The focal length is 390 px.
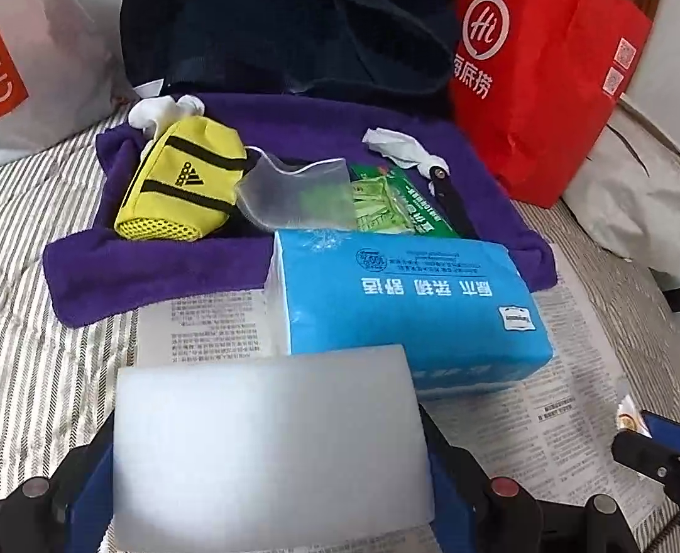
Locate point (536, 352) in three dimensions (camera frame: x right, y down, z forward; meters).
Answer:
(0.113, 0.040, 0.196)

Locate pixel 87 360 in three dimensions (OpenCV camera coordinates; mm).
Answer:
(-146, 48, 186)

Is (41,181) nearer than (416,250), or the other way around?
(416,250)

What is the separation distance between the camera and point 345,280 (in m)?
0.188

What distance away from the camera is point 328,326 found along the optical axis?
171 mm

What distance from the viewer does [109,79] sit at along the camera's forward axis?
33.5 cm

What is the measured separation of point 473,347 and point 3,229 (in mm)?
352

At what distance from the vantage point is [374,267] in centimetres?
19.7

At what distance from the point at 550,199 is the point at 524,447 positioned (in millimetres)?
308

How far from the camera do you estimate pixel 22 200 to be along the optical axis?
0.251m

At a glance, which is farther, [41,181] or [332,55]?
[332,55]

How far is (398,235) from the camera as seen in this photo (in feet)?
0.718

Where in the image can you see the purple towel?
(150, 272)

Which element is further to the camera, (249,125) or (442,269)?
(249,125)

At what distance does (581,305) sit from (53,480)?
0.395 m

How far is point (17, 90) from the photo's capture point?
0.726ft

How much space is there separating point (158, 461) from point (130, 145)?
0.272m

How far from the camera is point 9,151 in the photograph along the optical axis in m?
0.268

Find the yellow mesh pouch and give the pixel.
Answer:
[181, 184]

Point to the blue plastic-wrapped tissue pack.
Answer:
(408,304)

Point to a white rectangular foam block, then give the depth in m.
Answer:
(269, 442), 0.087 m
